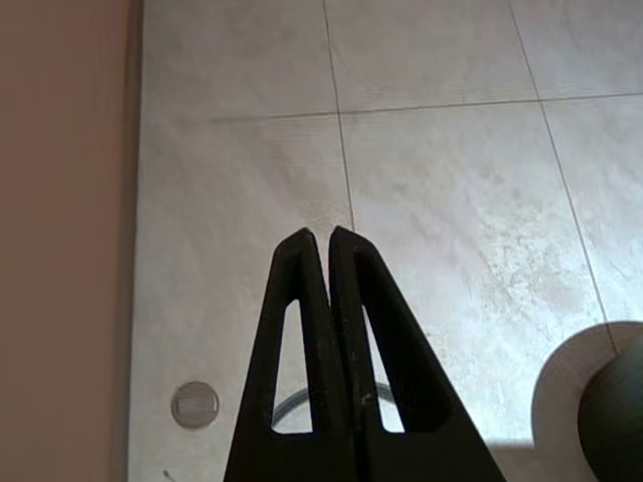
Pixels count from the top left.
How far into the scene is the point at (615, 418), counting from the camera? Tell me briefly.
The point at (615, 418) has a depth from the camera of 65.5 cm.
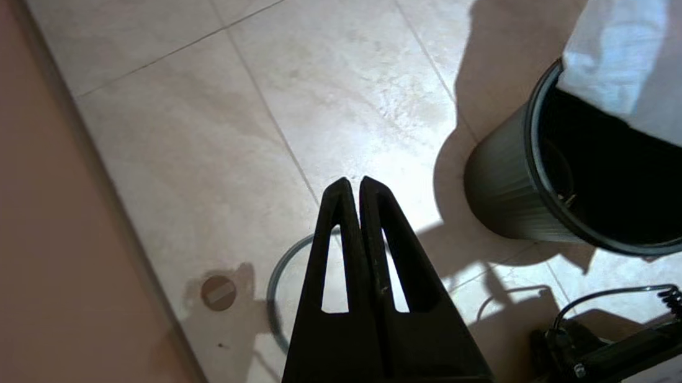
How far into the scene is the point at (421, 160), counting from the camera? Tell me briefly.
The point at (421, 160) has a depth from the camera of 74.3 cm.
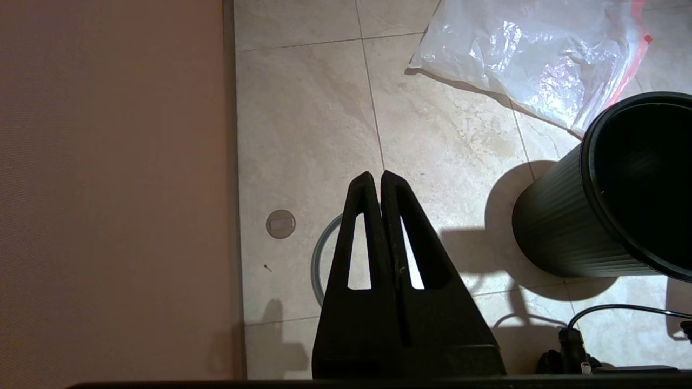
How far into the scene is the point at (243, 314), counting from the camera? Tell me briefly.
The point at (243, 314) has a depth from the camera of 65.9 cm.
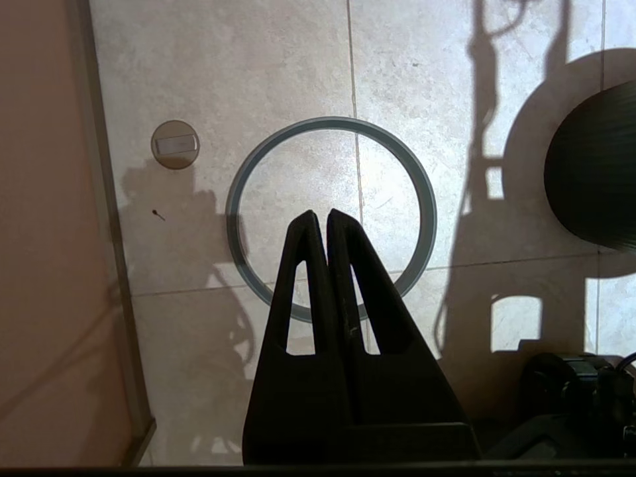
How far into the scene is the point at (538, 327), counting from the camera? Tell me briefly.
The point at (538, 327) has a depth from the camera of 60.4 cm.
